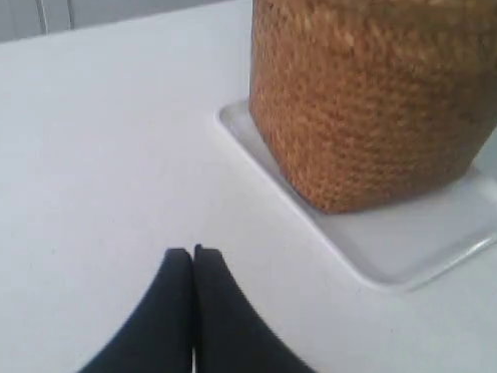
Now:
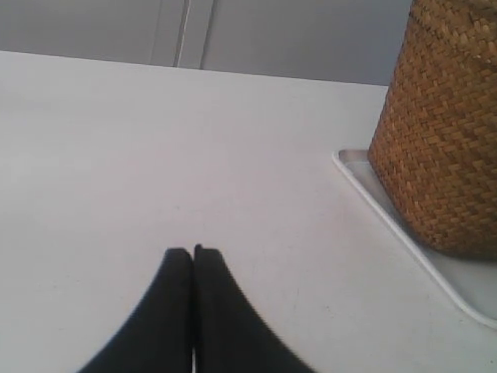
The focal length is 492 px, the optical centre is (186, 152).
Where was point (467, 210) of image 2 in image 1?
[348, 179]
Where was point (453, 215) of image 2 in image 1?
[336, 184]
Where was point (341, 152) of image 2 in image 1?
[222, 112]
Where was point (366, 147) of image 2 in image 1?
[248, 91]
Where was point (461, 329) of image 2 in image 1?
[360, 308]
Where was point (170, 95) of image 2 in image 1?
[26, 87]
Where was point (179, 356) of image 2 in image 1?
on the gripper
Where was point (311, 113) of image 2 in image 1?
[186, 59]
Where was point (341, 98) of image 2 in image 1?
[215, 24]
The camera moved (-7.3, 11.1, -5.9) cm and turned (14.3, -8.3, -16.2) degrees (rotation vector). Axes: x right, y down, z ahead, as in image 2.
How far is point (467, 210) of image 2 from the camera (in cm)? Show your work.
Match in image 1: (348, 179)
Lens distortion: small
Without the rotation = (348, 179) rotated by (-14.3, 8.3, 16.2) degrees = (409, 373)
Parallax in y = 373 - 210 = 163 px
Pixels from centre = 373 - 152 = 221 px
Depth = (focal length * move down - pixels from centre * move ahead) / parallax = (492 * 11.1 - 221 * (-5.9)) / 163 = (5461.2 - (-1303.9)) / 163 = 6765.1 / 163 = 41.5 cm
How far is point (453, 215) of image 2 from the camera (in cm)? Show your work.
Match in image 1: (336, 184)
Lens distortion: small
Without the rotation = (336, 184) rotated by (-14.3, 8.3, 16.2) degrees = (394, 374)
Parallax in y = 374 - 215 = 159 px
Pixels from centre = 374 - 152 = 222 px
Depth = (focal length * move down - pixels from centre * move ahead) / parallax = (492 * 11.1 - 222 * (-5.9)) / 159 = (5461.2 - (-1309.8)) / 159 = 6771 / 159 = 42.6 cm
